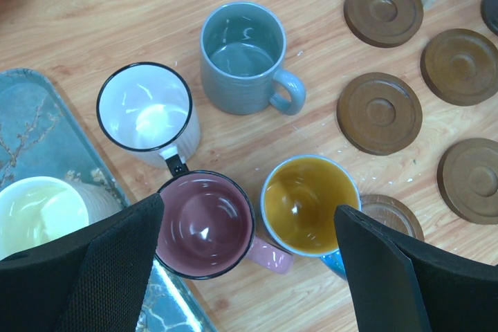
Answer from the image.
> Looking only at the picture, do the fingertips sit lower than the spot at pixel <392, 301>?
No.
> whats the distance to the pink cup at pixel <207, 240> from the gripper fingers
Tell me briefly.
That's about 20.9 cm.
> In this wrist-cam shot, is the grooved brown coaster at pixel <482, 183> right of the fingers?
Yes
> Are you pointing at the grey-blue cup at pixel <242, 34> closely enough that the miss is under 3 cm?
No
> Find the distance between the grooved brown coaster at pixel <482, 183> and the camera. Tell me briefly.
Approximately 37.3 cm.
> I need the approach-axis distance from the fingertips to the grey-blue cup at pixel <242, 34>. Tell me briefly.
Roughly 27.9 cm ahead of the tips.
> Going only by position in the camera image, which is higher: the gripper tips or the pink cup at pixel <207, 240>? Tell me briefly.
In the camera image, the gripper tips appear higher than the pink cup at pixel <207, 240>.
